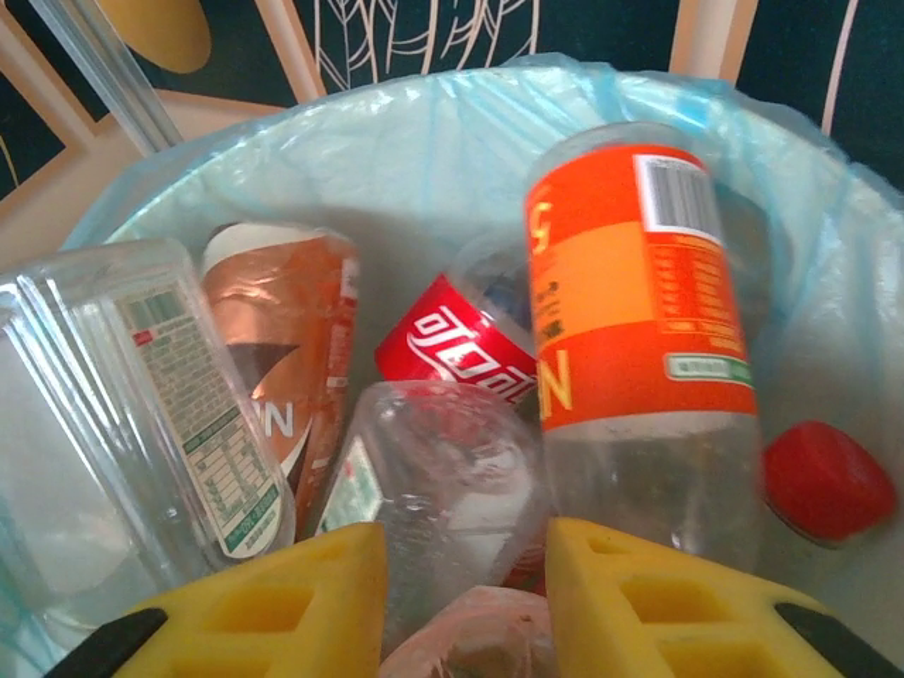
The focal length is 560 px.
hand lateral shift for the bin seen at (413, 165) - left by 0.8 in
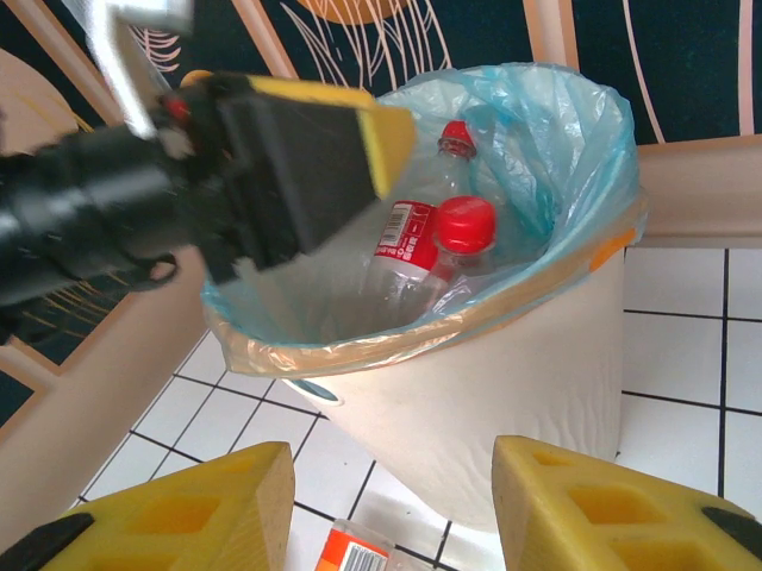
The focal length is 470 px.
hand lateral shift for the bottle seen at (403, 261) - right by 0.5 in
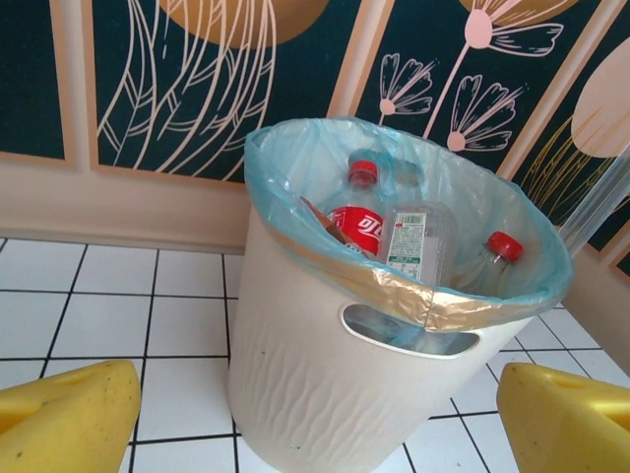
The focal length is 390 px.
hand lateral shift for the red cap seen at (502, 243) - right by 6.6 in
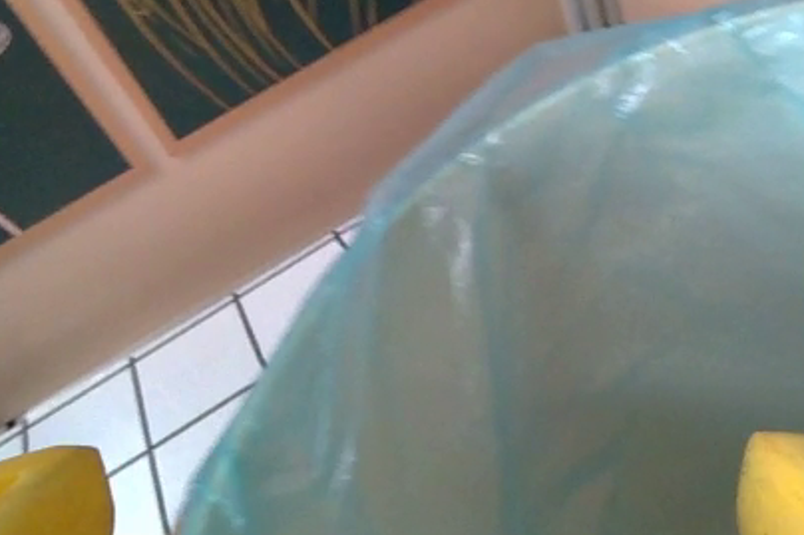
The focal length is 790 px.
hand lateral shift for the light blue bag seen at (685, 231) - right by 2.8 in
